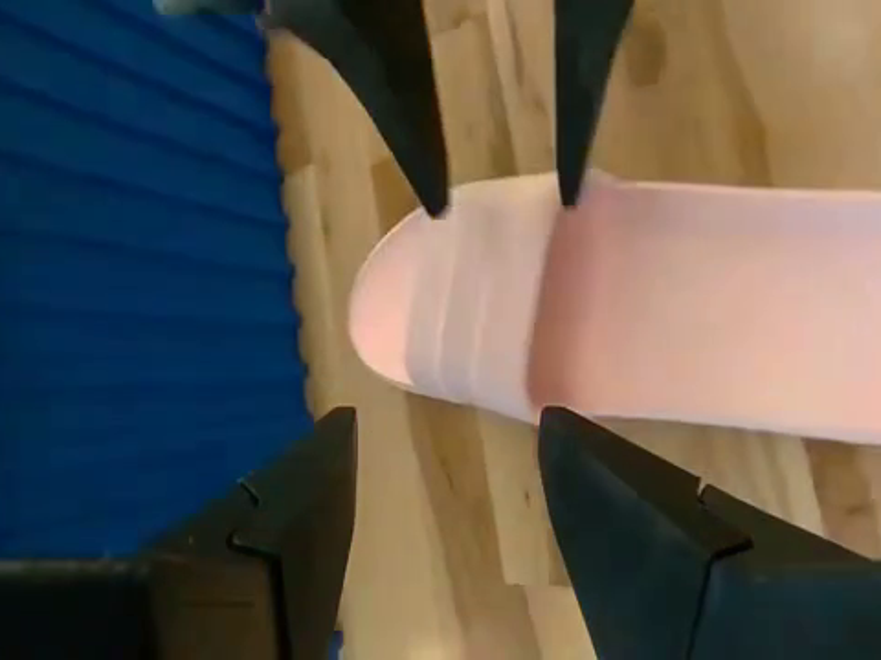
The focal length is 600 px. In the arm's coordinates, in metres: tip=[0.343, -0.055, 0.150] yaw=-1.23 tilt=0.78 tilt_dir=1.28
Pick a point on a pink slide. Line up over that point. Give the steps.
Pink slide: pixel (766, 310)
Where the gripper would land: (663, 411)
Offset right in the picture ~ 0.034 m
Offset up in the picture ~ 0.033 m
Picture right, in the arm's axes = (cos(yaw), sin(yaw)) = (cos(-1.23), sin(-1.23)) = (0.334, -0.942)
Picture up, in the arm's axes = (-sin(yaw), cos(yaw)) = (0.942, 0.334)
Move = offset right * picture right + offset up * picture up = 0.034 * (0.334, -0.942) + 0.033 * (0.942, 0.334) = (0.042, -0.021) m
Goal = tip + move = (0.343, -0.055) + (0.042, -0.021) = (0.385, -0.076) m
Distance to move = sqrt(0.042**2 + (-0.021)**2) = 0.047 m
Lined up already (within 0.02 m)? 0.047 >= 0.02, so no
